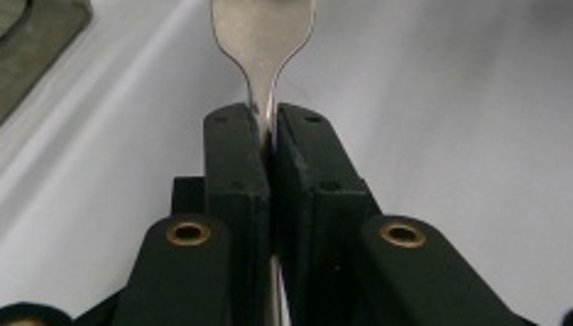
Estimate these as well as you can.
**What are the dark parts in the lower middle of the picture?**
Gripper jaws

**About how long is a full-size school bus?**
A full-size school bus is about 12 metres long.

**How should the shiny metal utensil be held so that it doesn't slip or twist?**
Firmly, by its handle

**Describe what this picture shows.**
A black robotic gripper holds a silver metal utensil, apparently a fork, above a white surface.

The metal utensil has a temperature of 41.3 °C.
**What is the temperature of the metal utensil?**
41.3 °C

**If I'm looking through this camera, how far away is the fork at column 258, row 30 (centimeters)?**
10.7 cm.

